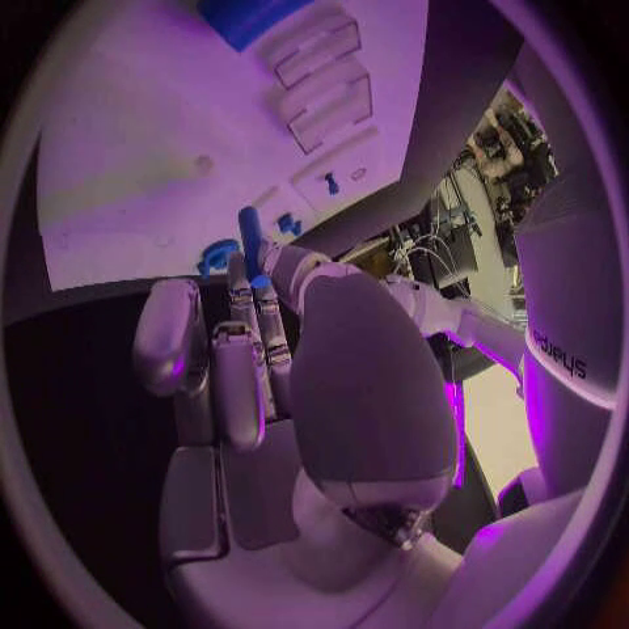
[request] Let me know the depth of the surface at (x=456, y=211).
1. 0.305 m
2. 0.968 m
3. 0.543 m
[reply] 2
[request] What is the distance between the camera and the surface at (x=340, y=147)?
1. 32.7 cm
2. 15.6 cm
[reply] 2
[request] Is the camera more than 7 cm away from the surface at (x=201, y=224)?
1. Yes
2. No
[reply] 1
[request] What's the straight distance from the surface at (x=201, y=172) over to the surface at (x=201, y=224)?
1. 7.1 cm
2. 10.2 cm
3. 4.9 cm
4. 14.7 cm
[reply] 1
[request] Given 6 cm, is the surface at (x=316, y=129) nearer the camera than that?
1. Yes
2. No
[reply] 2
